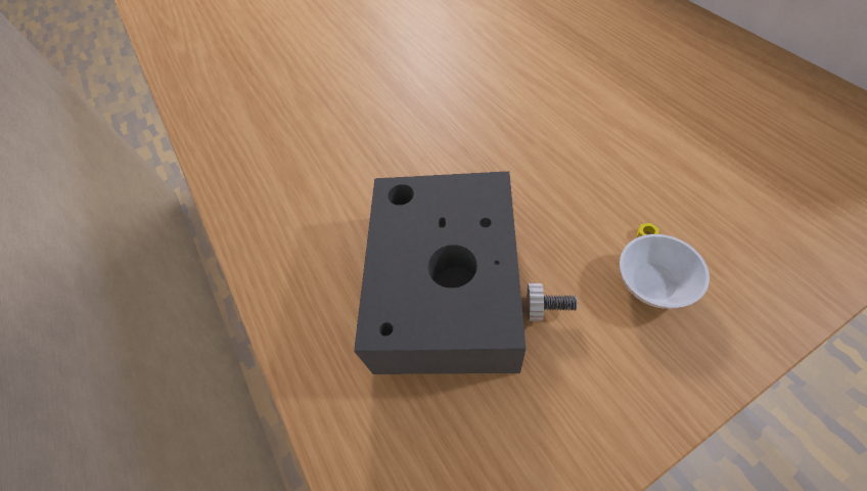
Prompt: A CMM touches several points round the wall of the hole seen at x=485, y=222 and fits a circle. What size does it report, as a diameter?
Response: 1.2 cm

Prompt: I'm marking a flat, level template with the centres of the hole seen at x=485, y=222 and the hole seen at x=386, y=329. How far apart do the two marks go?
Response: 14.3 cm

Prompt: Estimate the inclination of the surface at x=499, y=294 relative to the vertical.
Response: 90°

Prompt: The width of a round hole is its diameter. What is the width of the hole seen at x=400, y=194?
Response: 2.8 cm

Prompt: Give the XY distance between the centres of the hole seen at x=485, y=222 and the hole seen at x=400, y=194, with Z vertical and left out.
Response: 9.7 cm

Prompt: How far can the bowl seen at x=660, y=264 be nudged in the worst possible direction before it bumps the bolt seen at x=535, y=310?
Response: 4.9 cm

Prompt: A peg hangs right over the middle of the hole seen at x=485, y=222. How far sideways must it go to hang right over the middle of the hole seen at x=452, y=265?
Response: 5.8 cm

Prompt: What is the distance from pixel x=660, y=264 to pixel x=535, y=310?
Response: 15.5 cm

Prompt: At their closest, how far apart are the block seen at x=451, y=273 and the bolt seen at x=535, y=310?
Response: 1.1 cm

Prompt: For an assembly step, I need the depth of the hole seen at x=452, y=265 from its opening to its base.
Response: 4.5 cm

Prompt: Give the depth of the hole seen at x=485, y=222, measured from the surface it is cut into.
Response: 0.6 cm

